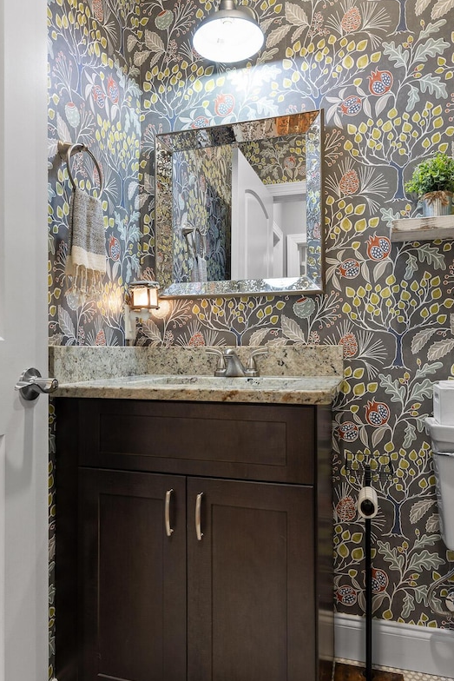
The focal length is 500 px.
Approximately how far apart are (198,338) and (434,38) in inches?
52.6

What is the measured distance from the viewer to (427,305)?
1.72 metres

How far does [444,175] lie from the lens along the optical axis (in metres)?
1.58

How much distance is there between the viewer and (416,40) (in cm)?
174

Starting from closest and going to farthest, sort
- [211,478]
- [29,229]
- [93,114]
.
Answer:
1. [29,229]
2. [211,478]
3. [93,114]

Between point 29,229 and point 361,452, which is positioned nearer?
point 29,229

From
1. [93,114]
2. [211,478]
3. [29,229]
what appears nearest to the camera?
[29,229]

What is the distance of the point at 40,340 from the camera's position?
1.03 meters

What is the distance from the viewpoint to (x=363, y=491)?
157 centimetres

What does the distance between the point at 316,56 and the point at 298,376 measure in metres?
1.18

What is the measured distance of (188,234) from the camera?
2010 millimetres

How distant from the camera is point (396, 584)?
1.73 metres

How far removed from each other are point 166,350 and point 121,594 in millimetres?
912

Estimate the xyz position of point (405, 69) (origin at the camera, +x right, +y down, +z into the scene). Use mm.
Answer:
(620, -942, 1743)

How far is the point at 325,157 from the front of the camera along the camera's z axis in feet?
6.01

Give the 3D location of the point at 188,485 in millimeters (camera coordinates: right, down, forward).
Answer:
(-103, 390, 1326)

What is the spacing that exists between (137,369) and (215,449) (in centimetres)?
73

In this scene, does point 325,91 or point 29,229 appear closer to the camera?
point 29,229

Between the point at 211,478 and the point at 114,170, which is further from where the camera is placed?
the point at 114,170

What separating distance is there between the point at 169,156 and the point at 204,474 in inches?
52.8

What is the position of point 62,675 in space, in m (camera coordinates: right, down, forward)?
(-0.48, 0.97, 1.42)

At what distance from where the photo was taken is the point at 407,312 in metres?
1.73

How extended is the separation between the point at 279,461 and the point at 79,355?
2.38ft
